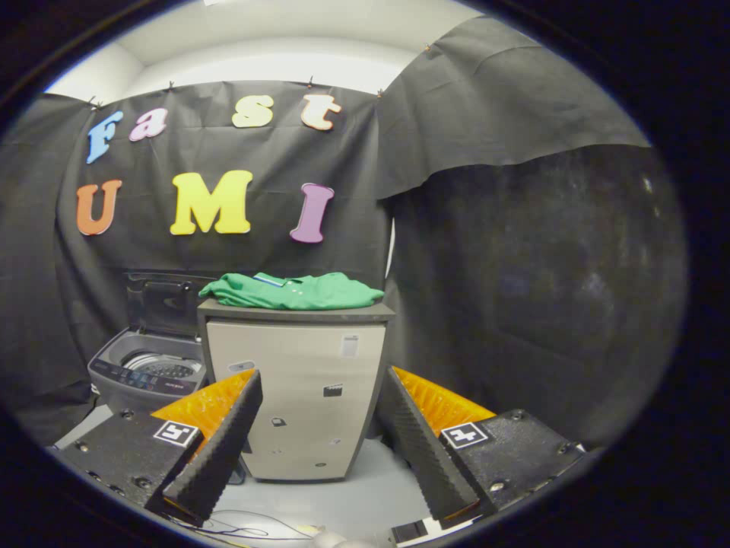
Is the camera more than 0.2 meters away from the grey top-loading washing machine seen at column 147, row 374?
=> yes
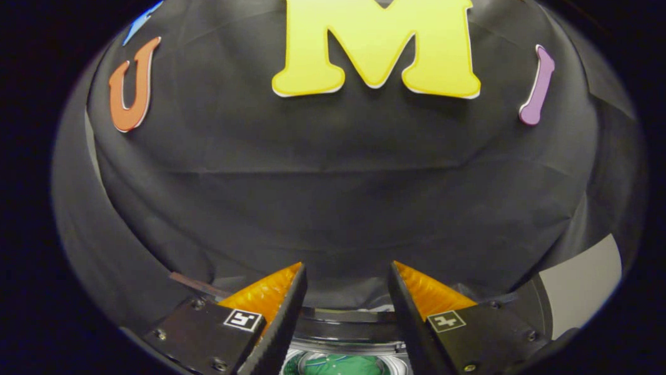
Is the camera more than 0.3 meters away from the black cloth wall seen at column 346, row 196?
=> yes
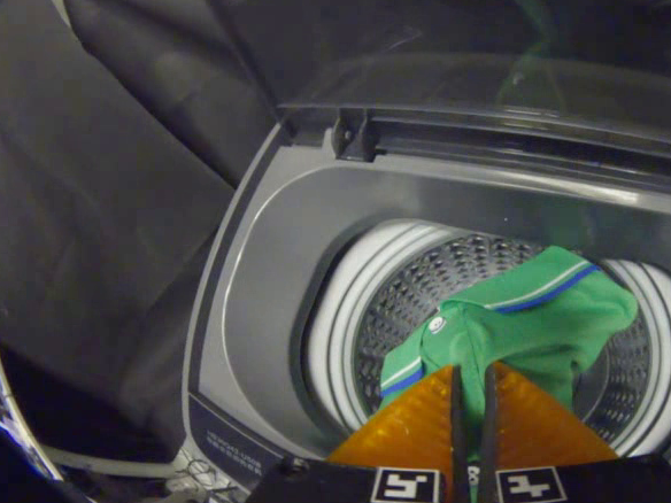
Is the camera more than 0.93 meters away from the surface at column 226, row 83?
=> no
